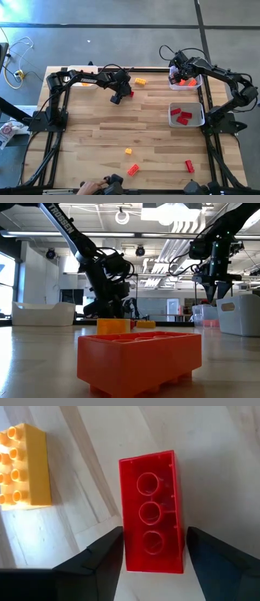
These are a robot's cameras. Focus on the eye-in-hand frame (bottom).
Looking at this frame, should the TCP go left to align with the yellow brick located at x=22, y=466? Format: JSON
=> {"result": true}
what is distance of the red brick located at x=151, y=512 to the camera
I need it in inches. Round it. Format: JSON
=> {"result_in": 4}
